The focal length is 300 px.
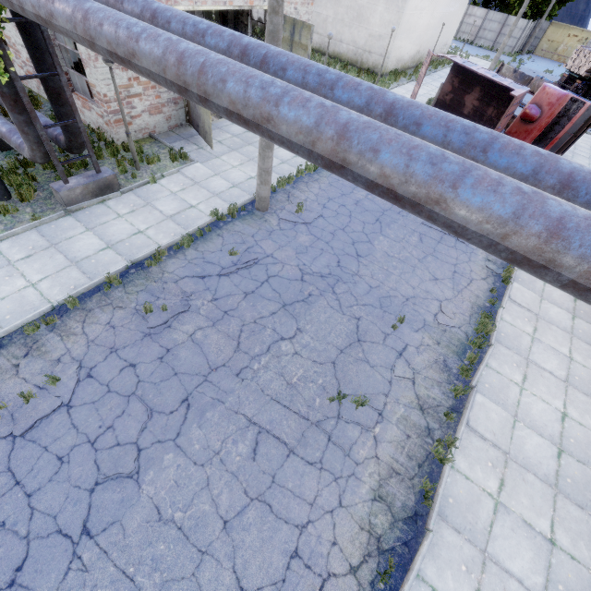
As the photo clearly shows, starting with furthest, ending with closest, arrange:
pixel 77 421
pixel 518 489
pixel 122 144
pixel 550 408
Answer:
pixel 122 144 > pixel 550 408 > pixel 518 489 > pixel 77 421

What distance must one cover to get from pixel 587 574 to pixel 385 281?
7.11 metres

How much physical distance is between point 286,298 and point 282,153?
332 inches

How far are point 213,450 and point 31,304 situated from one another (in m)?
5.57

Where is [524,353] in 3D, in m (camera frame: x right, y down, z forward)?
(6.38, 1.60, 8.21)

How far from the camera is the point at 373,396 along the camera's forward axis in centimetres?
674

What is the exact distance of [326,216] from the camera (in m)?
10.9

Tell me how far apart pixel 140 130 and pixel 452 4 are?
32831mm

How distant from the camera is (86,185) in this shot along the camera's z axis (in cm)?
919

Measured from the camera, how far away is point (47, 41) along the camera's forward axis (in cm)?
700

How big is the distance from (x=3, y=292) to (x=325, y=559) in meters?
8.95

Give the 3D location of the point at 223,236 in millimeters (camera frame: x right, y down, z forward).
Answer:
(-2306, -1865, 9398)

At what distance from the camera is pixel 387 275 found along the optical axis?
30.8 ft

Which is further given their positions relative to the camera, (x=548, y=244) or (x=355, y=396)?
(x=355, y=396)

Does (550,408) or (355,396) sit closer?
(355,396)

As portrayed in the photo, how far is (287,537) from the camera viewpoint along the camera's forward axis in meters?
4.96

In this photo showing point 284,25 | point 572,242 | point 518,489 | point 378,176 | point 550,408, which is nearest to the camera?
point 572,242

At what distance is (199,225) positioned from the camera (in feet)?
30.7

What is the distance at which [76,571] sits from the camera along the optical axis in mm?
4363

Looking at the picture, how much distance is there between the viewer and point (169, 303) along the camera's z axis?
7.54 metres

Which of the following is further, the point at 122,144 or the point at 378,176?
the point at 122,144

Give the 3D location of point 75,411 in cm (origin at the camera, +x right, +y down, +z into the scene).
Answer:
(-424, 223, 568)

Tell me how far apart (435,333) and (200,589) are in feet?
23.9
